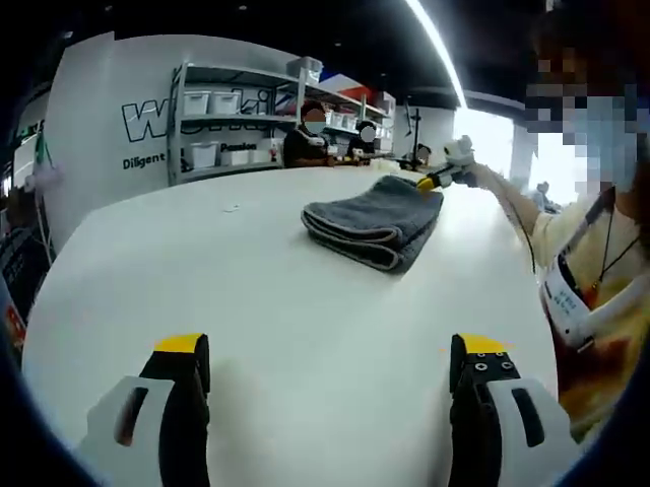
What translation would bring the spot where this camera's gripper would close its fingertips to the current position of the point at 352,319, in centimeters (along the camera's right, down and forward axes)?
(2.3, 1.1, 4.2)

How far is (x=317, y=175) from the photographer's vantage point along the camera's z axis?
0.995m

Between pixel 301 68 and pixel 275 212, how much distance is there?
2647 millimetres

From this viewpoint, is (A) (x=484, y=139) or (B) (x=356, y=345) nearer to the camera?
(B) (x=356, y=345)

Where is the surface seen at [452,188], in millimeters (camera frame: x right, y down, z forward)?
(688, -305, 1024)

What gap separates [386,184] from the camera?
19.82 inches

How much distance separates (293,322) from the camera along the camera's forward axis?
159 millimetres

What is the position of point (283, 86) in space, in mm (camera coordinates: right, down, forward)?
(-616, -2172, 2367)

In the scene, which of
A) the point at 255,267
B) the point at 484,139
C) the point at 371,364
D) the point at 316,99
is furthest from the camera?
the point at 484,139

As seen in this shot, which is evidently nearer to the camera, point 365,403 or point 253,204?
point 365,403

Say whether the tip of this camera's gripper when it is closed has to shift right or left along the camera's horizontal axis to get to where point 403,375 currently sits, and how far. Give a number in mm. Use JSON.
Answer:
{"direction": "right", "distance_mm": 52}

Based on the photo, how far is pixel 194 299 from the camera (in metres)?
0.167

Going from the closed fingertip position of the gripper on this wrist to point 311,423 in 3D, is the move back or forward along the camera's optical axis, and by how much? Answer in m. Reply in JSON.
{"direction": "back", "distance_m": 0.039}

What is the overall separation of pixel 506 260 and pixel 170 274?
0.484 m

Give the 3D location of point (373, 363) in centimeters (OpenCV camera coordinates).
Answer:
(3.0, 8.1, 12.6)

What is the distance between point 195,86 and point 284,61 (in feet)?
4.905

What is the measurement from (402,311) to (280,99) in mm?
3388

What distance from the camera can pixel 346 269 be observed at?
23.7cm

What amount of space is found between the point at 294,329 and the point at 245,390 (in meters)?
0.062

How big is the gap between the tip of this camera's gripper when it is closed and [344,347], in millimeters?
31

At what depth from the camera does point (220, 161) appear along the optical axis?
229.3 centimetres

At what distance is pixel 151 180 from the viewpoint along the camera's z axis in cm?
172.4

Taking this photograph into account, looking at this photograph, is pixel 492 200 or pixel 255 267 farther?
pixel 492 200

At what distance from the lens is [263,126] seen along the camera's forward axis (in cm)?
264.9

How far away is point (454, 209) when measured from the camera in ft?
1.820

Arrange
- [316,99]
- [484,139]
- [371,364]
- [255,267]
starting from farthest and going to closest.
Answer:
[484,139] > [316,99] > [255,267] > [371,364]

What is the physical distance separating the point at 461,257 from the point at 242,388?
0.311 meters
